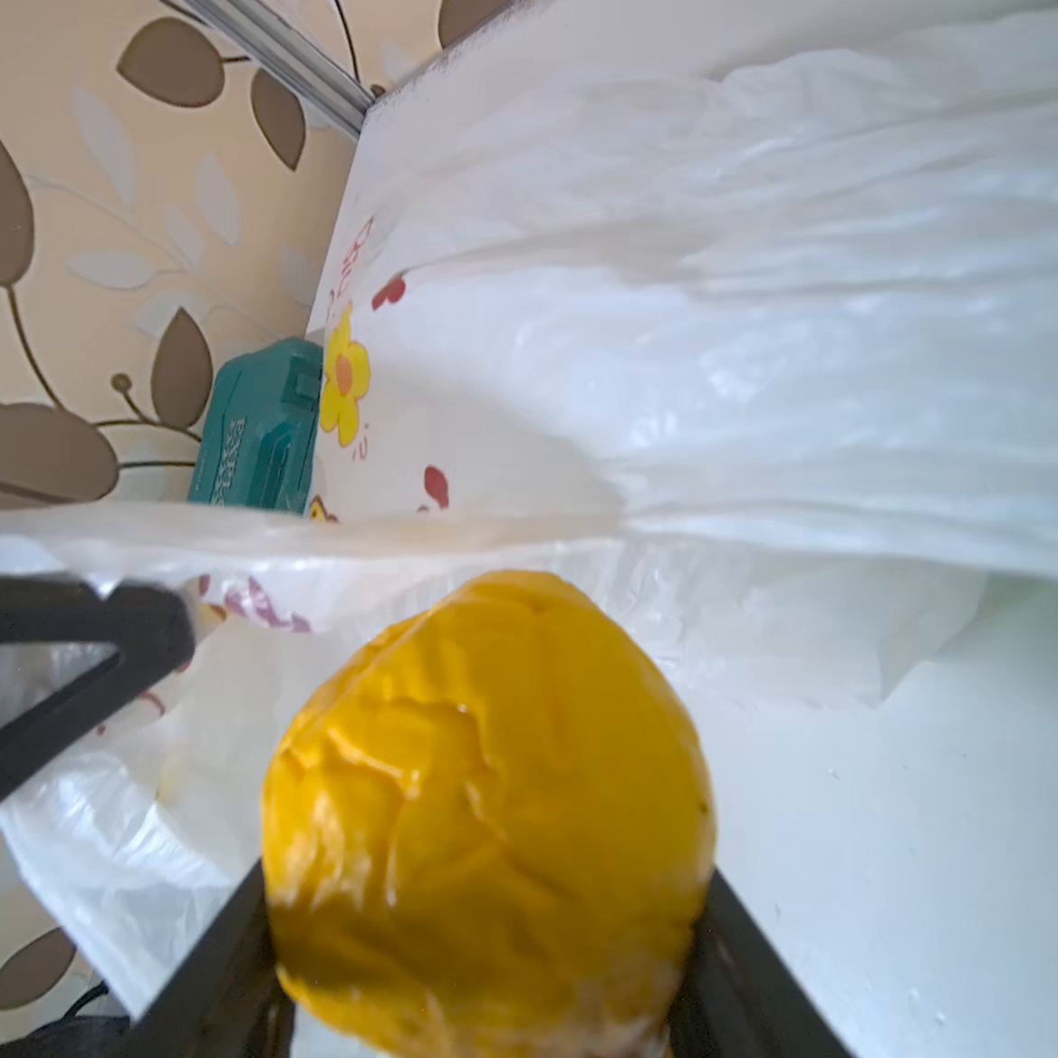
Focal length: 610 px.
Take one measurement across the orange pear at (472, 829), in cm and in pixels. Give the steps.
Real size ≈ 5.6 cm
Edges: (263, 829), (716, 829)
Apparent size = 716 - 263 = 453 px
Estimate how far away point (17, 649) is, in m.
0.14
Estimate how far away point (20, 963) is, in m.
0.61
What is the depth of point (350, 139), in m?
0.71
